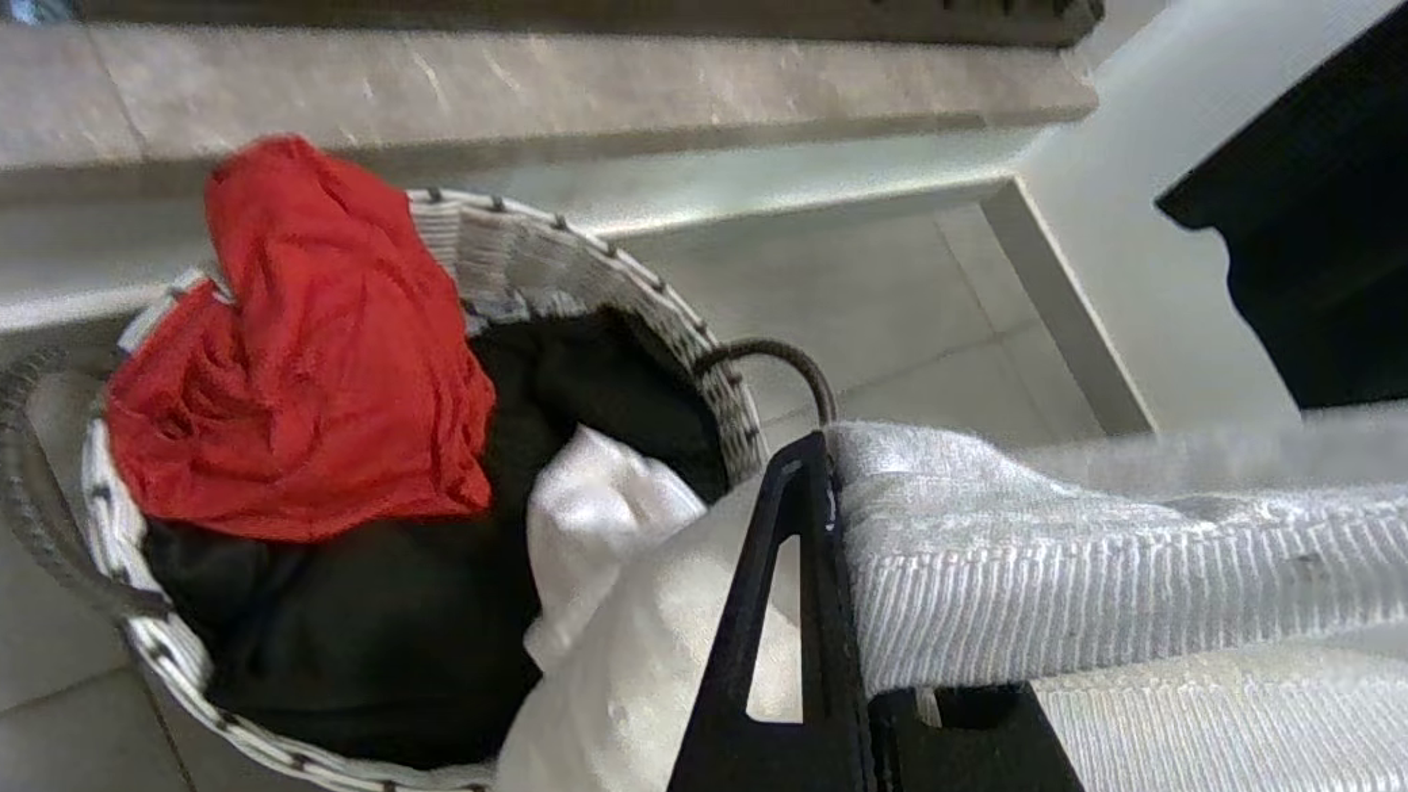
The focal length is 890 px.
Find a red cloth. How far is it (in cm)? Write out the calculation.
Location: (305, 397)
Endpoints: (293, 540), (313, 146)
Apparent size = √((313 - 293)² + (540 - 146)²) = 395 px
True size ≈ 21.0 cm
Distance from the camera = focal length × true size / apparent size = 890 × 21.0 / 395 = 47.3 cm
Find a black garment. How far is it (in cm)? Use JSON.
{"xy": [359, 627], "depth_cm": 44.0}
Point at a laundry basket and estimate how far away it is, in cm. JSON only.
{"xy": [504, 245], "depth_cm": 59.9}
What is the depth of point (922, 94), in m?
1.014
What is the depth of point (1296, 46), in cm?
110.5
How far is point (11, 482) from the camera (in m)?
0.345
